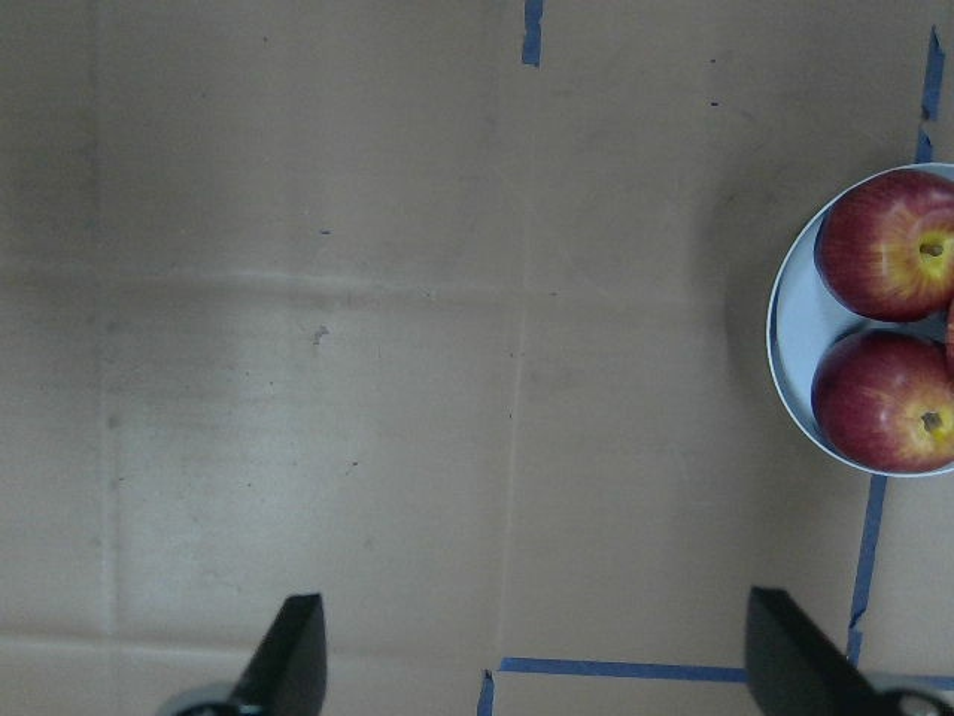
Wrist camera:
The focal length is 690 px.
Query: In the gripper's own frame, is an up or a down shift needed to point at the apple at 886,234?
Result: up
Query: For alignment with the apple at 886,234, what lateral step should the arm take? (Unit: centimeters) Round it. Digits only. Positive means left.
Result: -19
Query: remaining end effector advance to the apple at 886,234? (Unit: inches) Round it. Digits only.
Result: 7
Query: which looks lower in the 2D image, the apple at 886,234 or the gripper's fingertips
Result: the gripper's fingertips
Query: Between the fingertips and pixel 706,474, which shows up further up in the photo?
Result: pixel 706,474
